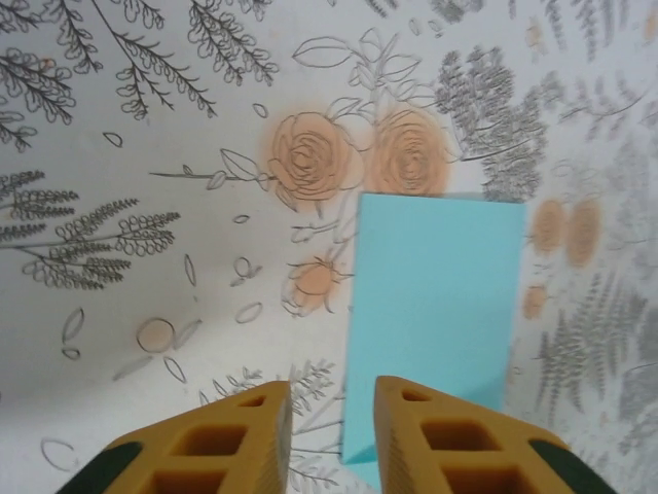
which farther the point at (x=160, y=51) or the point at (x=489, y=291) ... the point at (x=489, y=291)
proximity winner the point at (x=229, y=349) vs the point at (x=507, y=93) ... the point at (x=229, y=349)
camera-to-point at (x=75, y=19) distance ... 8 cm
Euclidean the point at (x=75, y=19)–the point at (x=229, y=349) ... 9 cm
depth to the point at (x=572, y=56) ... 19 cm
the point at (x=463, y=376) camera distance ... 18 cm
straight-line distance the point at (x=507, y=93) to the point at (x=463, y=376) ... 13 cm
